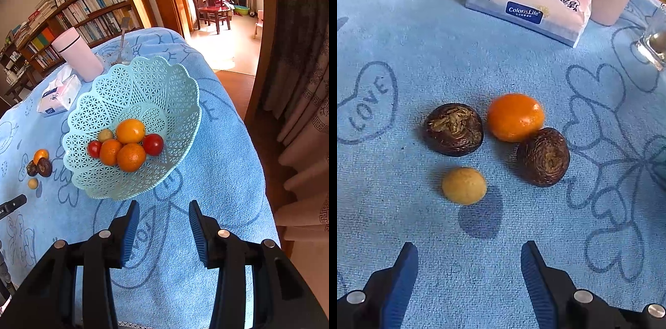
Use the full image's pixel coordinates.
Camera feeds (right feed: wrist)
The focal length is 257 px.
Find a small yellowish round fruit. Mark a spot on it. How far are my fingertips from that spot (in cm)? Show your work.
Where the fingertips would meet: pixel (468, 248), depth: about 13.1 cm
Small yellowish round fruit: pixel (464, 185), depth: about 15.8 cm
Forward = object depth - fingertip depth = 15.8 - 13.1 = 2.7 cm
Right of the fingertips: about -0.3 cm
Down from the fingertips: about -3.3 cm
Total distance = sqrt(forward^2 + right^2 + down^2) = sqrt(2.7^2 + (-0.3)^2 + (-3.3)^2) = 4.3 cm
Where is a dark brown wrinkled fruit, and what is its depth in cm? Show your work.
Pixel: (454, 129)
Edge pixels: (424, 130), (483, 130)
Apparent size = 483 - 424 = 59 px
Real size: about 4.0 cm
Depth = focal length * real size / apparent size = 257 * 4.0 / 59 = 17.4 cm
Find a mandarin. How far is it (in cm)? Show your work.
Pixel: (516, 116)
Edge pixels: (486, 118), (544, 118)
Apparent size = 544 - 486 = 58 px
Real size: about 4.1 cm
Depth = focal length * real size / apparent size = 257 * 4.1 / 58 = 18.2 cm
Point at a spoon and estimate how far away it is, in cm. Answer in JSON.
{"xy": [662, 44], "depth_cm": 22.2}
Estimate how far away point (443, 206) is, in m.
0.173
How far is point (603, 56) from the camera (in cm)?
23.2
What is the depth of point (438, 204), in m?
0.173
